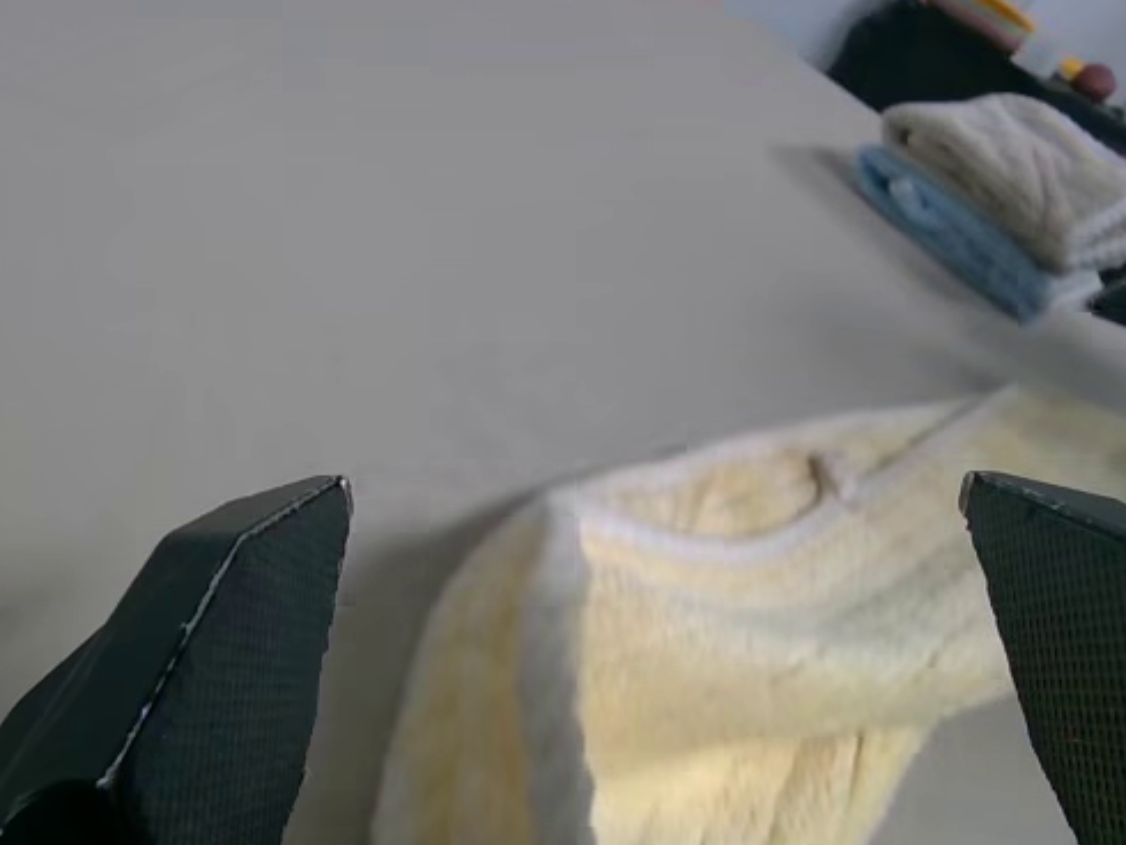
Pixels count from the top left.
- object width the blue towel at (977, 251): 3.6 cm
- physical length of the blue towel at (977, 251): 15.4 cm
